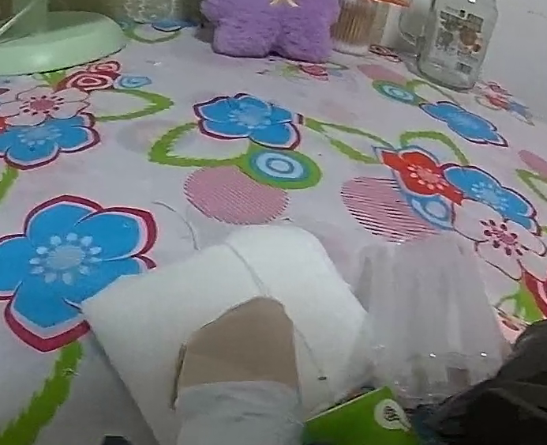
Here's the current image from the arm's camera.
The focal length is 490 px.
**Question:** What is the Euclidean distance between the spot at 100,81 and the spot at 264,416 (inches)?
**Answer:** ~13.3 in

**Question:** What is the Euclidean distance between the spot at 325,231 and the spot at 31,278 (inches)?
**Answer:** ~5.5 in

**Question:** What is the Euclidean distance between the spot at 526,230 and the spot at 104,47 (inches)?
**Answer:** ~15.0 in

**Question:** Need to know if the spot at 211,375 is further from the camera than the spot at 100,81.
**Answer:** nope

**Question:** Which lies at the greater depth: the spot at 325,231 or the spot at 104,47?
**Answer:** the spot at 104,47

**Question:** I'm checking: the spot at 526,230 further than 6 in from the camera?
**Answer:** yep

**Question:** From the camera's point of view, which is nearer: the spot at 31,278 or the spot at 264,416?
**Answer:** the spot at 264,416

